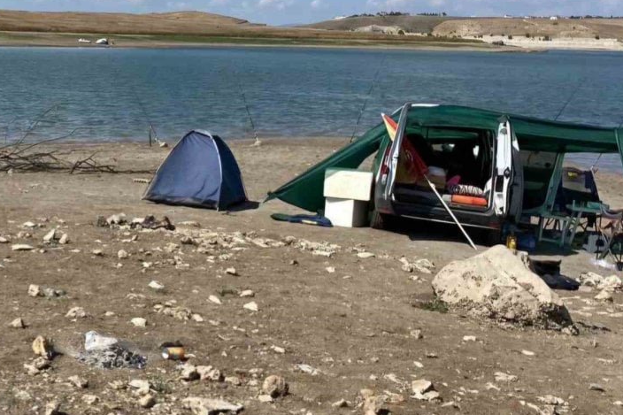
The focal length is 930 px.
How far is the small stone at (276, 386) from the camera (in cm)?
650.8
